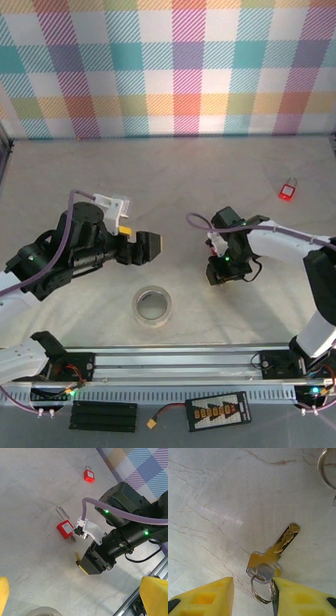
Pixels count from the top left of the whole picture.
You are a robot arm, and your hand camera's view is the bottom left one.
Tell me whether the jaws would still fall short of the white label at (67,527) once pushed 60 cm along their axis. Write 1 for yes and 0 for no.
0
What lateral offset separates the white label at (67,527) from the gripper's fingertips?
left 1.8 cm
